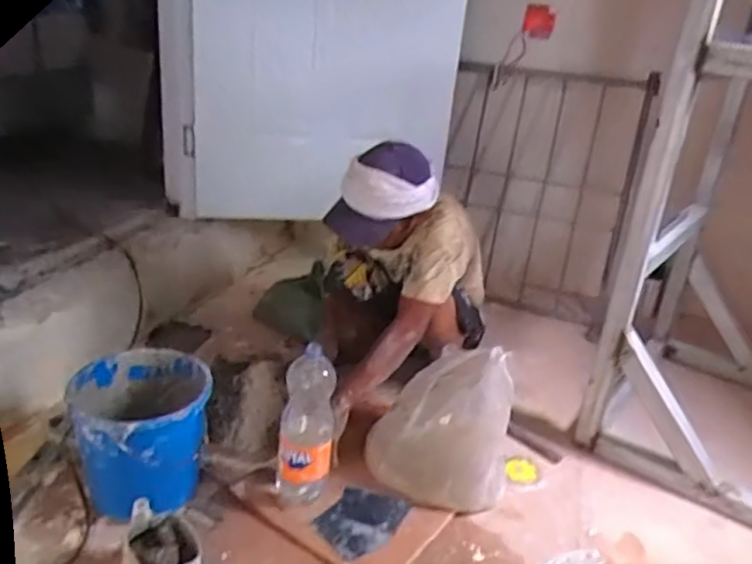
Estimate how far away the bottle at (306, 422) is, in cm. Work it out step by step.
Endpoints: (312, 342), (299, 503)
Real size ≈ 31.4 cm
Size in the image = √((312 - 299)² + (503 - 342)²) = 162 px
Focal length ≈ 620 px
Depth = focal length × real size / size in the image = 620 × 31.4 / 162 = 120.2 cm
